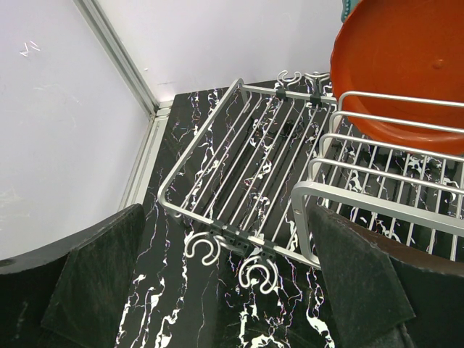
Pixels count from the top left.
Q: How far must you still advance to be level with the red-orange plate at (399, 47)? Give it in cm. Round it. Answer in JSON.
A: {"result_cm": 17}
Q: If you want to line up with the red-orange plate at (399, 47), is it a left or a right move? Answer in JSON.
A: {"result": "right"}
